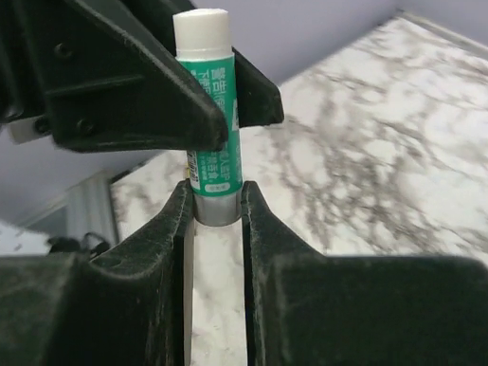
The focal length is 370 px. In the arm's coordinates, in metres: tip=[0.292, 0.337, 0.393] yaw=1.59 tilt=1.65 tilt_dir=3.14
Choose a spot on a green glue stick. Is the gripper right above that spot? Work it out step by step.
Green glue stick: pixel (203, 39)
Where the gripper would land: (224, 189)
Gap right in the picture ≈ 0.016 m (measured parallel to the ground, though from here the point appears left of the landing spot)
Gap up in the picture ≈ 0.010 m
Picture right, in the arm's axes = (cos(yaw), sin(yaw)) = (cos(1.59), sin(1.59)) = (-0.019, 1.000)
Picture up, in the arm's axes = (-sin(yaw), cos(yaw)) = (-1.000, -0.019)
Move = gap right · picture right + gap up · picture up = 0.016 · (-0.019, 1.000) + 0.010 · (-1.000, -0.019) = (-0.010, 0.016) m
Goal = tip + move = (0.292, 0.337) + (-0.010, 0.016) = (0.282, 0.353) m
Distance to move = √((-0.010)² + 0.016²) = 0.019 m
Lined up (within 0.02 m)? 0.019 < 0.02, so yes
